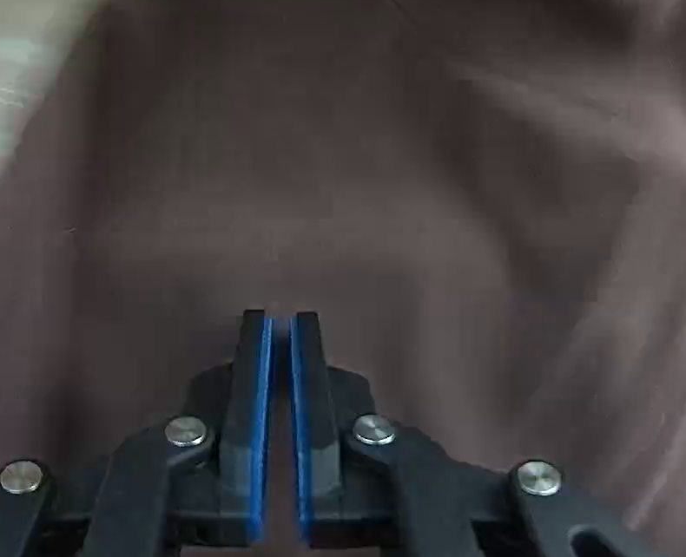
From the camera, how far is the surface at (484,240)? Use cm. Just the number.
13.4

From the camera, how far is the surface at (519,135)? Use cm. Just the number.
13.5

From the camera, how far is the surface at (466,180)? Use cm. Just the number.
13.7

From the camera, how far is the surface at (619,281)? Use cm. Just the number.
12.7

